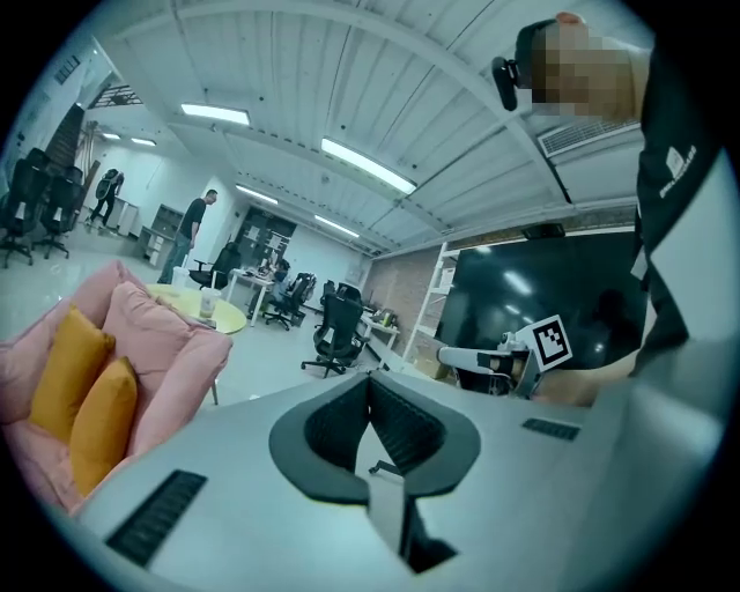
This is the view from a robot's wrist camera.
Q1. What's the depth of the surface at (412, 272) in this frame? Measure in centimeters.
A1. 369 cm

Q2. What distance separates the surface at (434, 375) from the camera? Measure in centimeters.
A2. 143 cm

Q3. Depth estimate for the surface at (445, 337), please. Measure in centimeters.
A3. 108 cm

Q4. What's the distance to the surface at (453, 280) from the camera position? Measure in centimeters.
A4. 120 cm

Q5. Depth of the surface at (421, 194) from the viewer? Measure in centimeters.
A5. 248 cm

